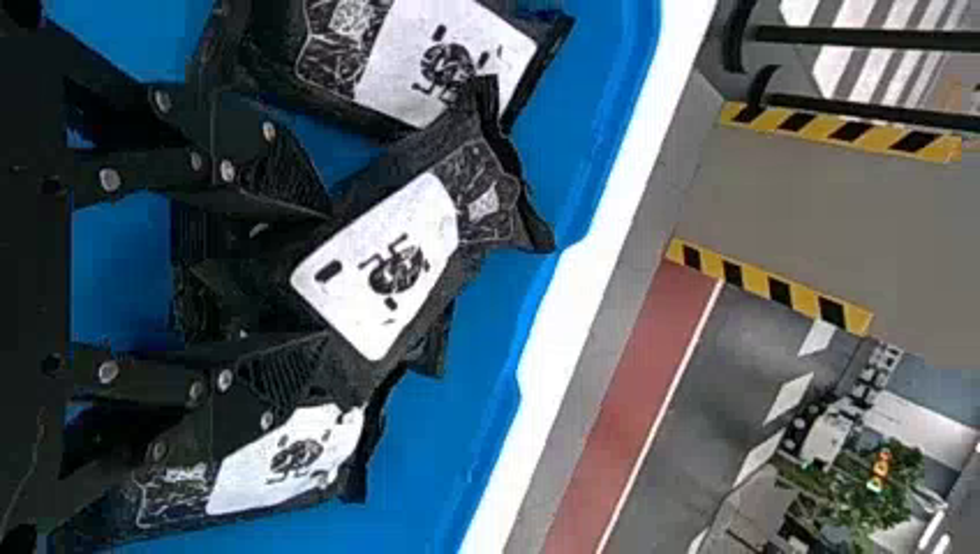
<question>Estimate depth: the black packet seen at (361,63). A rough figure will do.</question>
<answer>183 mm</answer>
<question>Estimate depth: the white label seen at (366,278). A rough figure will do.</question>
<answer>196 mm</answer>
